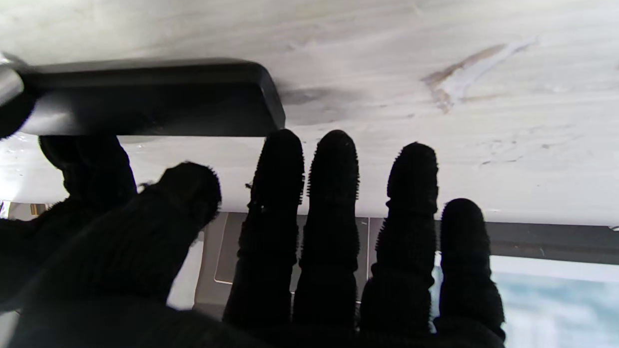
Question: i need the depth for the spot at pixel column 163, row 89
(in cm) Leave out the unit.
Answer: 11

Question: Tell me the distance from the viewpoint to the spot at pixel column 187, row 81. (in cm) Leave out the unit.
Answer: 10

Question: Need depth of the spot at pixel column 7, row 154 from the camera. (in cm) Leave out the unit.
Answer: 25

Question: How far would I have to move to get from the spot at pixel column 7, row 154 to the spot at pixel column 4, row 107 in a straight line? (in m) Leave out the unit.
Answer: 0.21

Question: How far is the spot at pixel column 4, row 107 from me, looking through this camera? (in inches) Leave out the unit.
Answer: 4

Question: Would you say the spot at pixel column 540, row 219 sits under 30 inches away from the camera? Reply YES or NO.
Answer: YES

